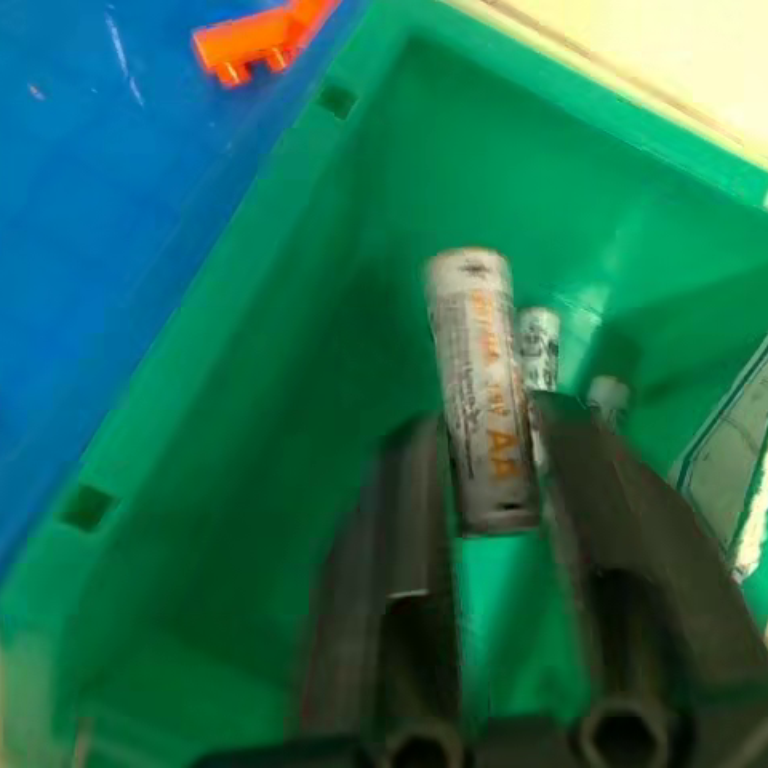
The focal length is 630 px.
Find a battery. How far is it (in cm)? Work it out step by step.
Location: (466, 279)
Edge pixels: (464, 248), (500, 532)
Span in the image = √((500 − 464)² + (532 − 248)²) = 286 px
Physical span ≈ 4.9 cm
Distance from the camera = focal length × physical span / span in the image = 630 × 4.9 / 286 = 10.8 cm
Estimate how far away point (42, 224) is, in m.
0.178
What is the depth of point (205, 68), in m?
0.197
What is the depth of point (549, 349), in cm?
18.9
